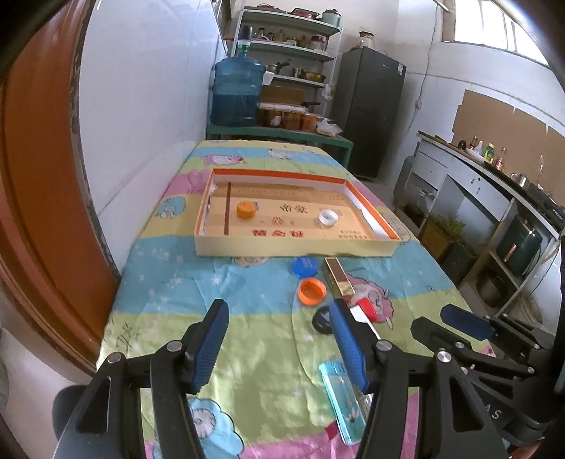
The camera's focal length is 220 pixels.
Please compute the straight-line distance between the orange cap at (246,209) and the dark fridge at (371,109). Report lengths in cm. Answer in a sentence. Going straight from the orange cap at (246,209) to the dark fridge at (371,109) covers 215.4 centimetres.
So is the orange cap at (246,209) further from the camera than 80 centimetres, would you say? no
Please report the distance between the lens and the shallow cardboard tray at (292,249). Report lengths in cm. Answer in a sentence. The shallow cardboard tray at (292,249) appears at a camera distance of 27.3 centimetres.
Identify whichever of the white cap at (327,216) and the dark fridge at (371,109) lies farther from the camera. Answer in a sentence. Seen from the camera, of the white cap at (327,216) and the dark fridge at (371,109) the further one is the dark fridge.
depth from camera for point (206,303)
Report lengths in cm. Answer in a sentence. Point (206,303) is at a depth of 20.9 centimetres.
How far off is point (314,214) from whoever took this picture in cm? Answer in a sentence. The distance from the camera to point (314,214) comes out to 36.8 centimetres.
